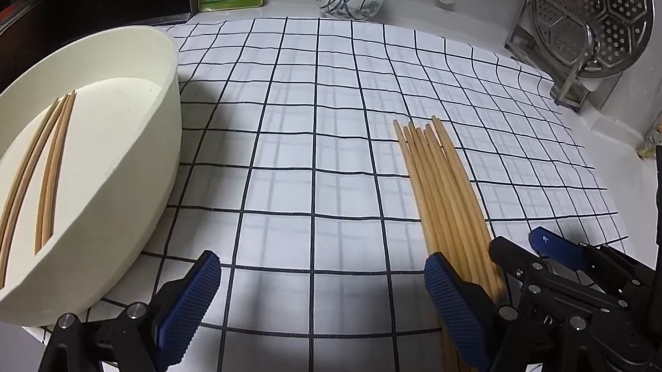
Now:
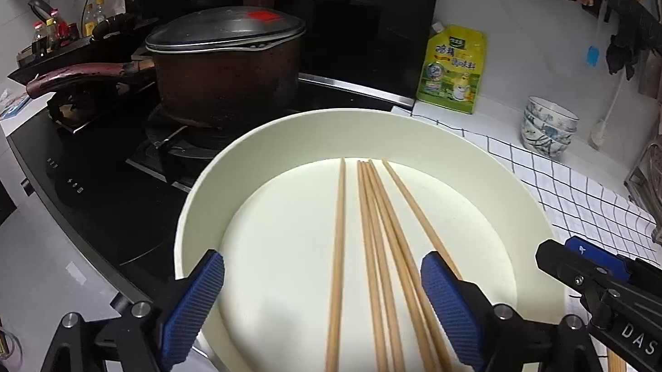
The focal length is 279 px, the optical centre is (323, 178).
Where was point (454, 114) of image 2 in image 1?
[239, 12]
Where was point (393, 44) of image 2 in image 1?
out of view
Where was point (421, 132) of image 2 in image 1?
[109, 40]
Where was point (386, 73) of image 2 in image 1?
out of view
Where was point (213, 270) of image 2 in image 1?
on the gripper
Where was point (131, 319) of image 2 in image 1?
on the gripper
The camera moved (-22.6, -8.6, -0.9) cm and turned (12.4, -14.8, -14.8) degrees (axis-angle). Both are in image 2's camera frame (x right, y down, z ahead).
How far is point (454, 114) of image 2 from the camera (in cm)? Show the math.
In image 1: (239, 12)
Lens distortion: too large to triangulate
Depth by eye ≈ 49.7 cm
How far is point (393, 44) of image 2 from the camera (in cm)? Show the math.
In image 1: out of view, so can't triangulate
Depth by eye ≈ 45.1 cm
